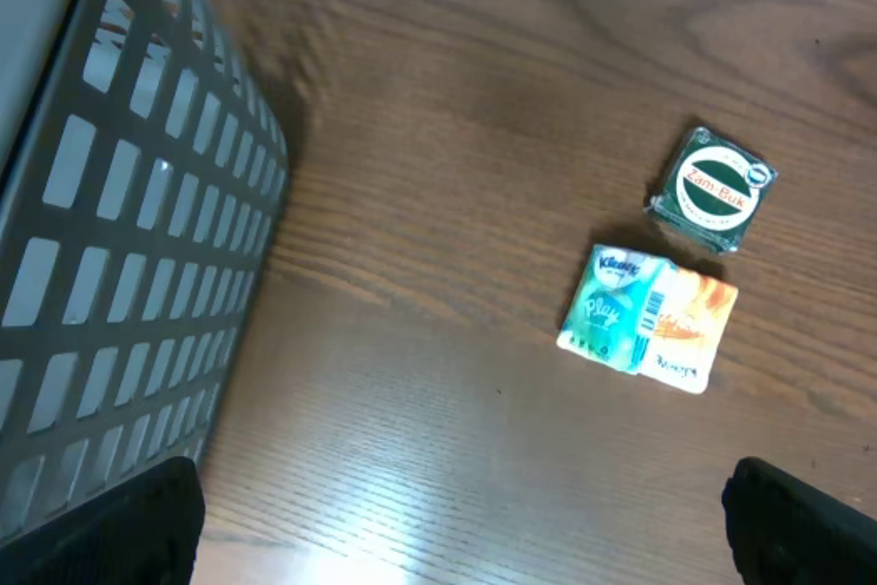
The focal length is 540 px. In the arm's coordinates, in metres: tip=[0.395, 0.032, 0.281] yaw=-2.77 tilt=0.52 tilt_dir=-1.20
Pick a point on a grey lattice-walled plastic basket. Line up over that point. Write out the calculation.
Grey lattice-walled plastic basket: at (104, 171)
Going straight down, the gripper lands at: (457, 373)
Error right in the image ≈ -0.112 m
Error up in the image ≈ 0.078 m
Image right, in the arm's axes = (cos(yaw), sin(yaw)) = (cos(-2.77), sin(-2.77)) = (-0.932, -0.363)
Image up, in the arm's axes = (-sin(yaw), cos(yaw)) = (0.363, -0.932)
Move = error right · image right + error up · image up = -0.112 · (-0.932, -0.363) + 0.078 · (0.363, -0.932) = (0.133, -0.032) m
Goal = tip + move = (0.395, 0.032) + (0.133, -0.032) = (0.528, 0.000) m
Distance to move = √(0.133² + (-0.032)²) = 0.137 m
Lined up to begin with (within 0.02 m)? 0.137 ≥ 0.02, so no
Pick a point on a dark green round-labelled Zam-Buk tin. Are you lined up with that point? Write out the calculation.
Dark green round-labelled Zam-Buk tin: at (719, 179)
Going straight down, the gripper lands at: (457, 373)
Error right in the image ≈ 0.173 m
Error up in the image ≈ 0.132 m
Image right, in the arm's axes = (cos(yaw), sin(yaw)) = (cos(-2.77), sin(-2.77)) = (-0.932, -0.363)
Image up, in the arm's axes = (-sin(yaw), cos(yaw)) = (0.363, -0.932)
Move = error right · image right + error up · image up = 0.173 · (-0.932, -0.363) + 0.132 · (0.363, -0.932) = (-0.113, -0.186) m
Goal = tip + move = (0.395, 0.032) + (-0.113, -0.186) = (0.282, -0.154) m
Distance to move = √((-0.113)² + (-0.186)²) = 0.218 m
Lined up (within 0.02 m)? 0.218 ≥ 0.02, so no
